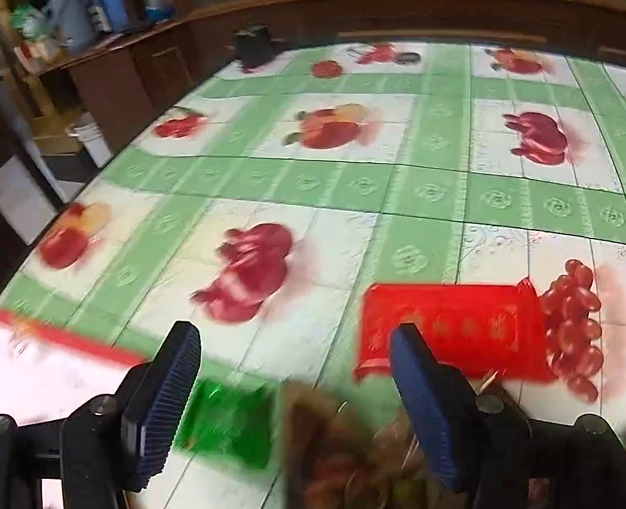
### Locate the green packet and estimate the distance from the camera (centimetres). It may not be in the frame, in which case answer can't see it.
228,424, 18.3 cm

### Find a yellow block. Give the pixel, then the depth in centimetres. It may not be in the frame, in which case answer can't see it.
can't see it

